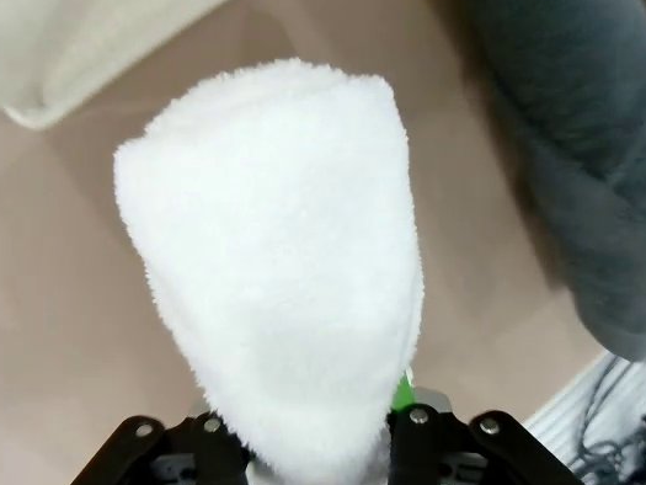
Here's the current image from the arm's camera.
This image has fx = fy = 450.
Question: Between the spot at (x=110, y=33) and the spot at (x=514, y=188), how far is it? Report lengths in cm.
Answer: approx 21.3 centimeters

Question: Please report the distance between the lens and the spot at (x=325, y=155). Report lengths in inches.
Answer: About 3.4 inches from the camera.

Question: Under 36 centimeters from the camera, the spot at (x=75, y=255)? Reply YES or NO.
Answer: YES

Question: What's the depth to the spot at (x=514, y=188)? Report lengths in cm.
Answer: Approximately 22.9 centimeters.

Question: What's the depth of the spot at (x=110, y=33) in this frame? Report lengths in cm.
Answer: Close to 15.1 centimeters.

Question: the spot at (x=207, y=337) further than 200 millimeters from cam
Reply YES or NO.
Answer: NO

